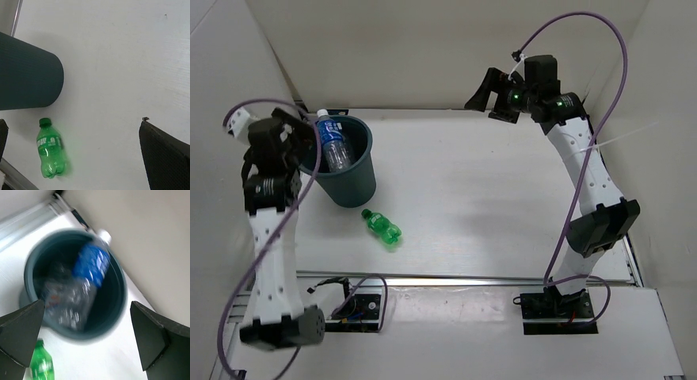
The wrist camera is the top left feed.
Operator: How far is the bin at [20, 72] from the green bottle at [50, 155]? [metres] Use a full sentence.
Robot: From the bin at [20, 72] to the green bottle at [50, 155] it is 0.230 m.
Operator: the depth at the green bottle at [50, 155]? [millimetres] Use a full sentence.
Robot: The green bottle at [50, 155] is at a depth of 576 mm.
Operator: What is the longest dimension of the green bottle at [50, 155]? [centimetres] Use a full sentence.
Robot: At its longest, the green bottle at [50, 155] measures roughly 15.7 cm.
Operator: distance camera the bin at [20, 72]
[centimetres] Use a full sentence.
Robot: The depth of the bin at [20, 72] is 47.9 cm.
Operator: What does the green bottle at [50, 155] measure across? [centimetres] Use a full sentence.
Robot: Edge to edge, the green bottle at [50, 155] spans 7.0 cm.
